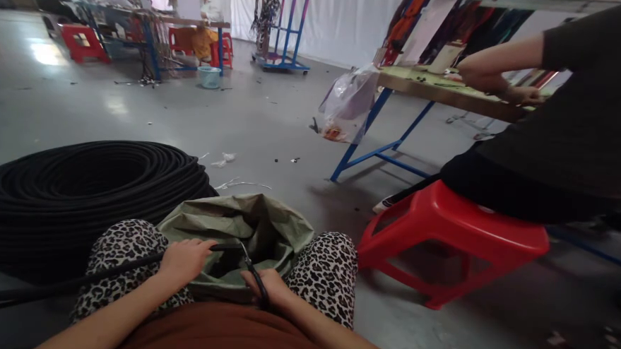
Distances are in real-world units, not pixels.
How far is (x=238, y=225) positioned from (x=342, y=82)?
0.815 metres

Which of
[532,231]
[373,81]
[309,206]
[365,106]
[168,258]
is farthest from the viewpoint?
[309,206]

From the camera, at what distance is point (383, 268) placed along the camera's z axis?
931mm

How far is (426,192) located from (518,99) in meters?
0.431

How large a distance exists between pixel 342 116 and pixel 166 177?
33.70 inches

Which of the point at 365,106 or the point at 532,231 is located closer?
the point at 532,231

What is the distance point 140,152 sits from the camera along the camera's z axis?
821mm

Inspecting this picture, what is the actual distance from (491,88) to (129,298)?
972 mm

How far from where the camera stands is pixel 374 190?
1.484 metres

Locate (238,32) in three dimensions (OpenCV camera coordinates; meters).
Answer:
(-2.062, -5.417, 6.240)

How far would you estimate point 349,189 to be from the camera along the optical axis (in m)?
1.448

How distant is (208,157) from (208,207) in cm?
73.4

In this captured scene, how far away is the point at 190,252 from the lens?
0.363 m

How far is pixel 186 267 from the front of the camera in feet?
1.120

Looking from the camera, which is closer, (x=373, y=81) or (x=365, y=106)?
(x=373, y=81)

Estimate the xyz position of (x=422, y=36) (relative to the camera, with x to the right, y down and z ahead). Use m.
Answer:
(0.513, -0.869, 1.174)

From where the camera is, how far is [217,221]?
2.333 feet

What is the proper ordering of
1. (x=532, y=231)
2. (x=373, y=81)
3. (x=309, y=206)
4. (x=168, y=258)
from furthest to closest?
(x=309, y=206) > (x=373, y=81) > (x=532, y=231) > (x=168, y=258)

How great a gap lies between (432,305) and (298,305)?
0.857 metres

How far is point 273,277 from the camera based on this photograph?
0.412 meters

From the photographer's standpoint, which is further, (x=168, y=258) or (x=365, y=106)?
(x=365, y=106)

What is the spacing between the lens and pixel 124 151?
0.803 m

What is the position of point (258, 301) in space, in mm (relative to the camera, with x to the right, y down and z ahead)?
(-95, 308, 391)
